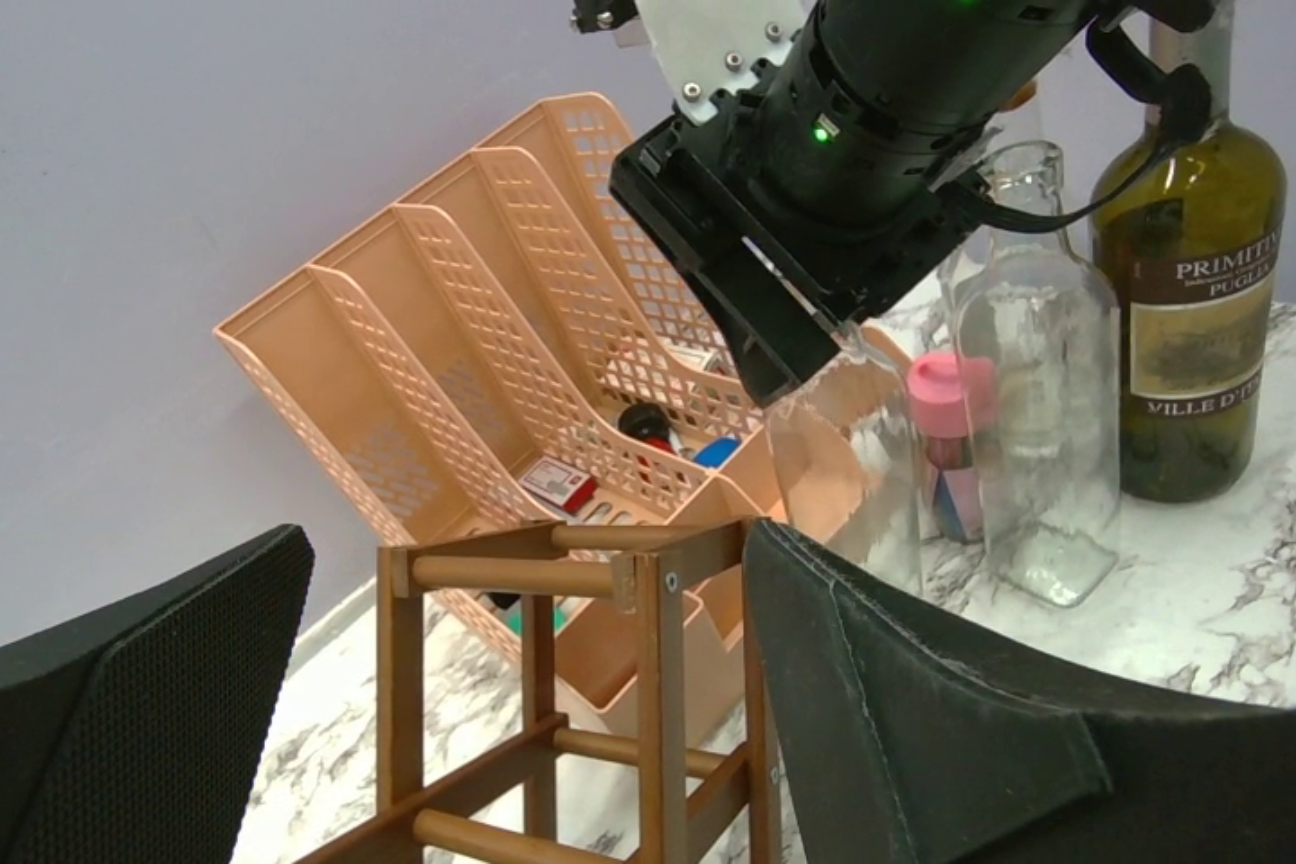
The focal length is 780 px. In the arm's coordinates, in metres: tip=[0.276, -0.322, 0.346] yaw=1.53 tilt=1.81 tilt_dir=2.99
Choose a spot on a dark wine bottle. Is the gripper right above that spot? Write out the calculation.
Dark wine bottle: at (1190, 308)
Going straight down, the gripper lands: below the image
Error right in the image ≈ 0.261 m
Error up in the image ≈ 0.220 m
Image right, in the arm's axes = (cos(yaw), sin(yaw)) = (cos(1.53), sin(1.53)) = (0.041, 0.999)
Image up, in the arm's axes = (-sin(yaw), cos(yaw)) = (-0.999, 0.041)
Move = error right × image right + error up × image up = 0.261 × (0.041, 0.999) + 0.220 × (-0.999, 0.041) = (-0.209, 0.270) m
Target = tip + move = (0.276, -0.322) + (-0.209, 0.270) = (0.067, -0.052) m
Distance to move = √((-0.209)² + 0.270²) = 0.341 m
Lined up (within 0.02 m)? 0.341 ≥ 0.02, so no
